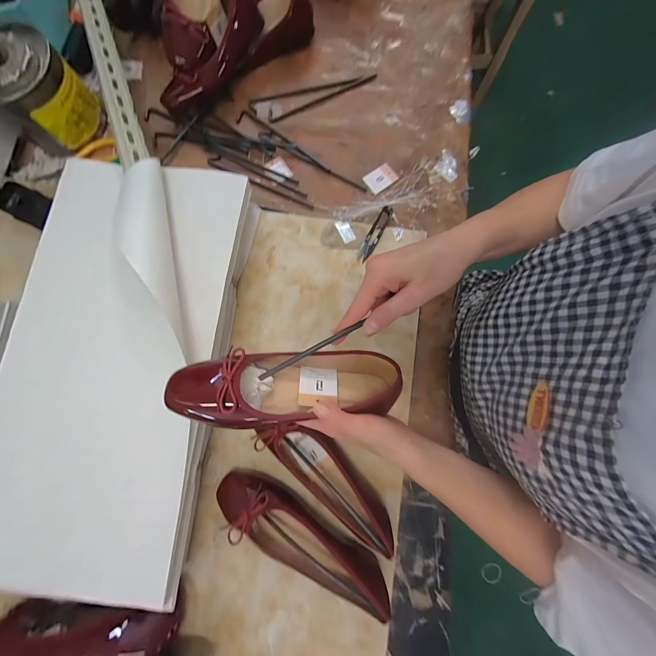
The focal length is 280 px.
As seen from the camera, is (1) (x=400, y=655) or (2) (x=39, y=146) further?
(2) (x=39, y=146)

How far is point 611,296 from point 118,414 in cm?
54.6

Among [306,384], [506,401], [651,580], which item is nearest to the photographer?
[651,580]

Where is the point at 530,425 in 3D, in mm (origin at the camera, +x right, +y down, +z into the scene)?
(165, 80, 232)

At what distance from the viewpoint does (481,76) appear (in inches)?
52.44

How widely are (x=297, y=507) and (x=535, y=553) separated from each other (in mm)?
262

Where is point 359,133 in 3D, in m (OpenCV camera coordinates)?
(0.057, -0.356, 0.521)

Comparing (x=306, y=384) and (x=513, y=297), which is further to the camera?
(x=306, y=384)

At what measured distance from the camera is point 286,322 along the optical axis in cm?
44.6

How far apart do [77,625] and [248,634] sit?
21.0cm

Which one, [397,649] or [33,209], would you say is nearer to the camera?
[397,649]

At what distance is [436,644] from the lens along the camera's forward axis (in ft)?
1.259

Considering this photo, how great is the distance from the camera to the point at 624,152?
26.2cm

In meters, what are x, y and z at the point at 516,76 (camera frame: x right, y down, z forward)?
(0.882, -1.174, 1.332)

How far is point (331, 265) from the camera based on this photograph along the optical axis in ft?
1.506

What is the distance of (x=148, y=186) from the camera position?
1.191ft

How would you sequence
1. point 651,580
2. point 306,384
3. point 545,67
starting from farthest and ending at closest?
1. point 545,67
2. point 306,384
3. point 651,580

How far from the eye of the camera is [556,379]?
0.734ft

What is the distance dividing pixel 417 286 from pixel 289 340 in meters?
0.244

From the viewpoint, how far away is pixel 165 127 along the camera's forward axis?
0.522m

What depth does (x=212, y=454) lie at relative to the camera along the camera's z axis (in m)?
0.411

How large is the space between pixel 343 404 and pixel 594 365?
8.60 inches

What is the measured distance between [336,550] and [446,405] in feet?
0.797
